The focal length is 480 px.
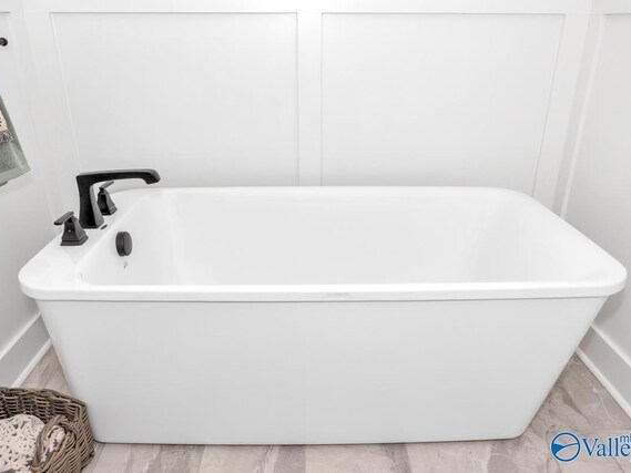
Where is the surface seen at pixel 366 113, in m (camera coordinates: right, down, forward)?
(0.19, -0.46, 1.80)

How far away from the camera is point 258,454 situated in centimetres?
137

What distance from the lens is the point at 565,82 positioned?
1.79 metres

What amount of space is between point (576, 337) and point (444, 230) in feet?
2.14

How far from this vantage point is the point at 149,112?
178 cm

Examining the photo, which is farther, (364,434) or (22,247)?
(22,247)

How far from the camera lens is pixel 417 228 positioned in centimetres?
177

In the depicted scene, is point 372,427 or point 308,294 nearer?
point 308,294

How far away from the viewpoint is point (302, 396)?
1.28 meters

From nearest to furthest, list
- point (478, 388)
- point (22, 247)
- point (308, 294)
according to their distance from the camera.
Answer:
point (308, 294), point (478, 388), point (22, 247)

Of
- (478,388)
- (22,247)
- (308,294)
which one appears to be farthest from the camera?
(22,247)

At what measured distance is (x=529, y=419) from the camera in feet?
4.58

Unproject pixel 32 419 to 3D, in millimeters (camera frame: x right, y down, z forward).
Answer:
(-775, 501, 1315)

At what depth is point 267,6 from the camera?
64.4 inches

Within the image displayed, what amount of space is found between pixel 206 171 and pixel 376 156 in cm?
66

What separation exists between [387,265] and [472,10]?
94 centimetres

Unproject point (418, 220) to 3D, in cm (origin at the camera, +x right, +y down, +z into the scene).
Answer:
(38, -6, 177)

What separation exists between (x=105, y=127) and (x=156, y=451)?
1.15 metres

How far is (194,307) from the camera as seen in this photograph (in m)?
1.12

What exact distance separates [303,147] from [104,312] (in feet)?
3.20

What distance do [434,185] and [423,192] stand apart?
0.21m

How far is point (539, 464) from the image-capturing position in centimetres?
136

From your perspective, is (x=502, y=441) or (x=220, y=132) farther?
(x=220, y=132)
